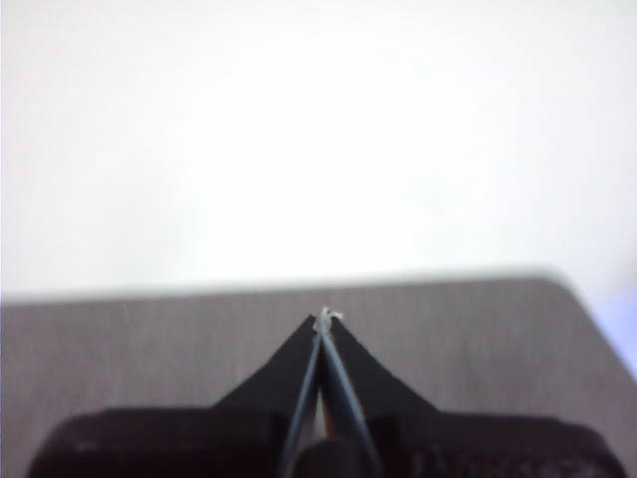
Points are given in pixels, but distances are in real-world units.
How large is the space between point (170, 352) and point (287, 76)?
1.404 ft

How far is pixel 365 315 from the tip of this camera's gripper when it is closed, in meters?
0.598

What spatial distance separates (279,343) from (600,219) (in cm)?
53.5

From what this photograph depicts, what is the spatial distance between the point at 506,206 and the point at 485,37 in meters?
0.252

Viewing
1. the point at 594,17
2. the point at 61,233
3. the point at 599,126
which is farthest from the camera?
the point at 61,233

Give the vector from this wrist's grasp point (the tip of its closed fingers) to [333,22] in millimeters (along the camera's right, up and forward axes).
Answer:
(9, 283, 405)

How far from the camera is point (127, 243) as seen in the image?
0.708 meters

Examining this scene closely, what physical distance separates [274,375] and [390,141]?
569 millimetres

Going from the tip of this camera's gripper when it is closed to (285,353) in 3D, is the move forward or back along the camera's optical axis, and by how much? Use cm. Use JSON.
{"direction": "back", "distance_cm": 3.2}

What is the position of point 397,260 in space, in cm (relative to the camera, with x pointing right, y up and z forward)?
(11.8, -3.8, 74.1)

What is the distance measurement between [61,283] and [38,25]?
0.407 meters

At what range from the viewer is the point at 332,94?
0.587 metres

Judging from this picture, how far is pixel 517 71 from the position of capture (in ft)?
1.909

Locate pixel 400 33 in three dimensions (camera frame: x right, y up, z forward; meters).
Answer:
(0.090, 0.249, 0.549)

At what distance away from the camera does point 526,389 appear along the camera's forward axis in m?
0.585

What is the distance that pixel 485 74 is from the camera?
582 mm

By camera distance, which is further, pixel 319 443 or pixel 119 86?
pixel 119 86

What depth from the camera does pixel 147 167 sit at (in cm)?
63.5

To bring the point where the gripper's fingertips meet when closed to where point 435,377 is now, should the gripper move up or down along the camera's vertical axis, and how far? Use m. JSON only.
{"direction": "down", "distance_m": 0.163}

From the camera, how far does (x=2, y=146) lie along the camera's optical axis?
0.612m

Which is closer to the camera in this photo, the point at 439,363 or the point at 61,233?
the point at 439,363

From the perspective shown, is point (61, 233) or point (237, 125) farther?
point (61, 233)

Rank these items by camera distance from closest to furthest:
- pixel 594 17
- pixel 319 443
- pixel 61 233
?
pixel 319 443 → pixel 594 17 → pixel 61 233

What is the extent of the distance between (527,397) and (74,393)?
599 mm

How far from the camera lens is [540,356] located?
24.81 inches

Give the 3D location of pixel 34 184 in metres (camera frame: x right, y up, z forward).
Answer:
(-0.419, 0.076, 0.647)

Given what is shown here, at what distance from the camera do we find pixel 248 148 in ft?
2.049
